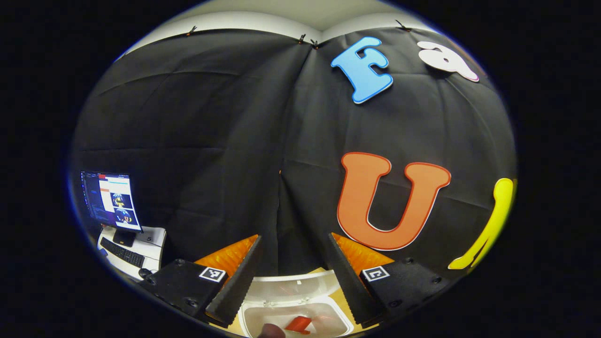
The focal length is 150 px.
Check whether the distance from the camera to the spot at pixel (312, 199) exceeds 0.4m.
yes
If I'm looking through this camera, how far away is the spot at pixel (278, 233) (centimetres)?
Around 64.5cm.
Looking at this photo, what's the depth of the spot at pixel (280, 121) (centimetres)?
Roughly 59.5cm.
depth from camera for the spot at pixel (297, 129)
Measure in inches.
About 22.9in.
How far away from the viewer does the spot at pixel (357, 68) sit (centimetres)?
Its depth is about 39.9cm.
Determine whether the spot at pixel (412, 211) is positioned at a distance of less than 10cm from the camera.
no
